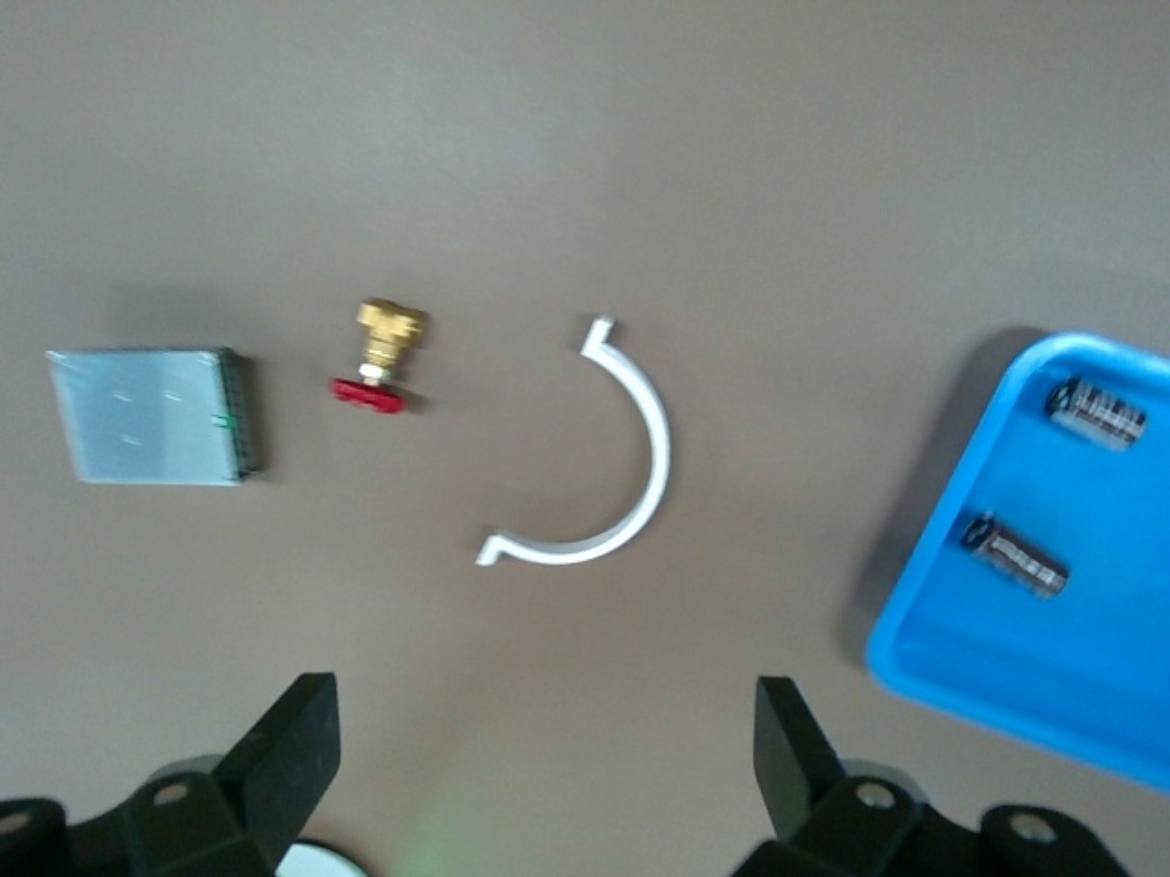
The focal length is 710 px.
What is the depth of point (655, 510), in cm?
51.2
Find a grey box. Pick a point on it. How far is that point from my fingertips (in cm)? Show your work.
Where the fingertips would meet: pixel (546, 714), depth ≈ 16.4 cm
Grey box: pixel (147, 415), depth ≈ 50.8 cm
Forward = object depth - fingertip depth = 50.8 - 16.4 = 34.4 cm
Right of the fingertips ≈ -31.0 cm
Down from the fingertips ≈ -8.4 cm
Straight-line distance = sqrt(forward^2 + right^2 + down^2) = sqrt(34.4^2 + (-31.0)^2 + (-8.4)^2) = 47.1 cm
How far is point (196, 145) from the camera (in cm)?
48.8
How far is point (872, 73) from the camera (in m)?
0.420
